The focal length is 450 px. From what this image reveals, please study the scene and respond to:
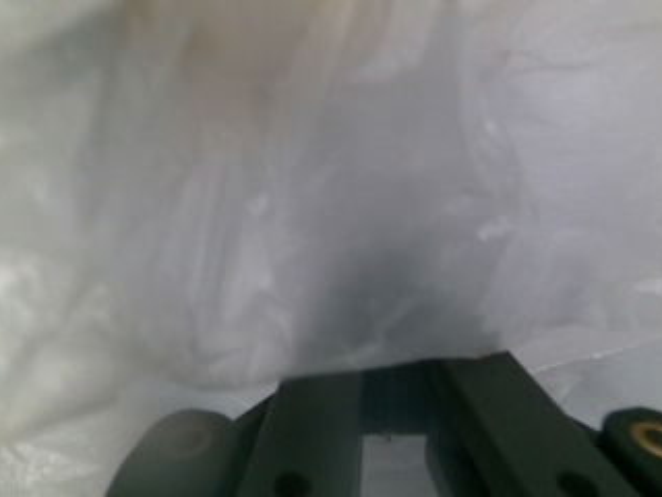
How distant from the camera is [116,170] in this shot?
14.4 cm

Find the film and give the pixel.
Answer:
[309,208]

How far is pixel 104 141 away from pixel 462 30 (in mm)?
116

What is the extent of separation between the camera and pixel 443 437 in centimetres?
6.9

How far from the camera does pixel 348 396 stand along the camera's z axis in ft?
0.201

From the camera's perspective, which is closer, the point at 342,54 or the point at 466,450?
the point at 466,450

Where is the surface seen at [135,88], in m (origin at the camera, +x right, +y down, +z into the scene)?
(-0.065, -0.054, 0.150)

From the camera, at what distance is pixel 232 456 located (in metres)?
0.054

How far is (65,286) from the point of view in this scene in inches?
5.36

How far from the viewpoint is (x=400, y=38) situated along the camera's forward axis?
13.3 cm

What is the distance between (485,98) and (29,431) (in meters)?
0.148

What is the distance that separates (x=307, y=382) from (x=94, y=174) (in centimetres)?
11.7

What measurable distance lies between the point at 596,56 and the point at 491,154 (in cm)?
3.8

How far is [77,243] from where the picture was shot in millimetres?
140

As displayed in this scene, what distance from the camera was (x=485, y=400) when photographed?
0.059m

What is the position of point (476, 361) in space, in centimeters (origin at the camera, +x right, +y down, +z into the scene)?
(2.2, 1.7, 6.8)

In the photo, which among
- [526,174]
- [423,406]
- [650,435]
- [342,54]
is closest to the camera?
[650,435]

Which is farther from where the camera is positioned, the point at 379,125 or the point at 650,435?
the point at 379,125
